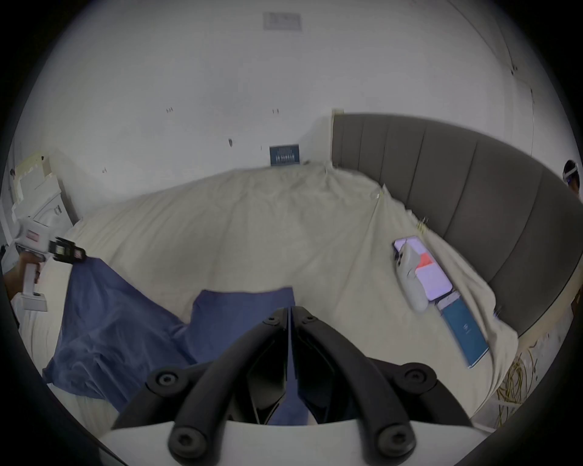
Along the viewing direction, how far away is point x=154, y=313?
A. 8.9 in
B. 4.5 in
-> A
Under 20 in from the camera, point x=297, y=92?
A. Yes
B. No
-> B
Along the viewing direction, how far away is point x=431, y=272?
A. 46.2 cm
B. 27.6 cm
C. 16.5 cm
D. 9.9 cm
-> B
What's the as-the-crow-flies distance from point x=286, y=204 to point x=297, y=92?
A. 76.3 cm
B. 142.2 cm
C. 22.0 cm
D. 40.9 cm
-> A
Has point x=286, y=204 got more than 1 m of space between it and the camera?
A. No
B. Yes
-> A
